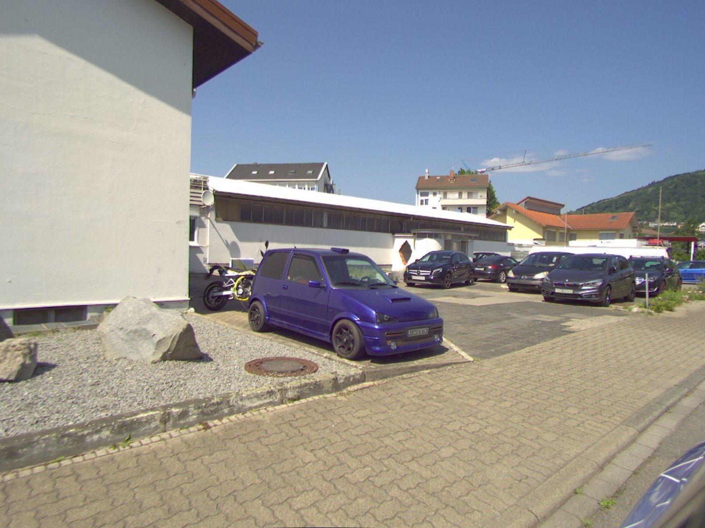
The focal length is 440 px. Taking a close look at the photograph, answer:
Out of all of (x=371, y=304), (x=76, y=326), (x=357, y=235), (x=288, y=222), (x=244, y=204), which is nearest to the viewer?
(x=371, y=304)

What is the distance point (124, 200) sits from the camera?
24.0 feet

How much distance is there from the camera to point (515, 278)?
1742 centimetres

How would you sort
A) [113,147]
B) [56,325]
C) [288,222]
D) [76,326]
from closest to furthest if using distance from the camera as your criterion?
[76,326] < [56,325] < [113,147] < [288,222]

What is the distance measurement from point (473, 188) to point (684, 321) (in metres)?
73.3

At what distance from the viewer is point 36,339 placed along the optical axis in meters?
5.28

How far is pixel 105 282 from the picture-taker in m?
7.16

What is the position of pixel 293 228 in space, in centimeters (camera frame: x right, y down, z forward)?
(-297, -173, 2171)

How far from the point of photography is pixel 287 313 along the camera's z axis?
6545 mm

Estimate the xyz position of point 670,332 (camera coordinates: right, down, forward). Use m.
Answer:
(6.19, 1.29, 9.01)

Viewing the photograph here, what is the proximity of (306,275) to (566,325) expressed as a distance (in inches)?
217

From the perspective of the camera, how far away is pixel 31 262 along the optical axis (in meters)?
6.41

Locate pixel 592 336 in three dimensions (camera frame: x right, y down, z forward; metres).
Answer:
(4.16, 1.22, 7.95)

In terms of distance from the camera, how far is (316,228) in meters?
22.7

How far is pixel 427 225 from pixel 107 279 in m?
24.1

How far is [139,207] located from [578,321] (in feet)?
29.4

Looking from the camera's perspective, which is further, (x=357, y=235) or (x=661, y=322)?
(x=357, y=235)

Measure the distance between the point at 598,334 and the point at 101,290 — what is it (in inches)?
346

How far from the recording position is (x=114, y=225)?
724cm

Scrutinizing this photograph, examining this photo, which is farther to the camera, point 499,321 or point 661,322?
point 661,322

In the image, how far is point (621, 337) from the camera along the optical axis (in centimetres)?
806

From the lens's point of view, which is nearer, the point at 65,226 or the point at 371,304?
the point at 371,304

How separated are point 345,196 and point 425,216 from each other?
5.32 metres
